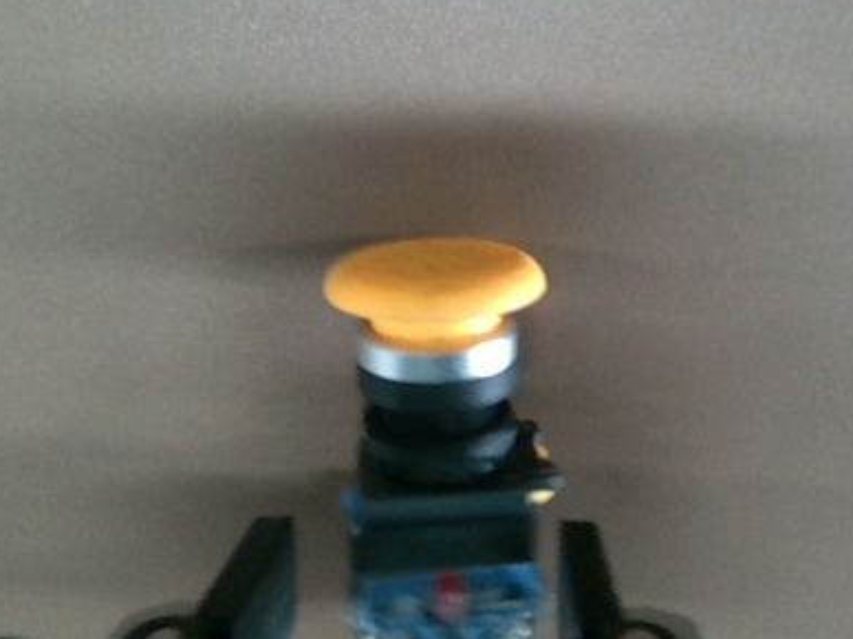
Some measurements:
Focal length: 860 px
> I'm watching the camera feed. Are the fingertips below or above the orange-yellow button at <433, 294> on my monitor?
below
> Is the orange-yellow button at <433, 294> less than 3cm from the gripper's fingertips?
no
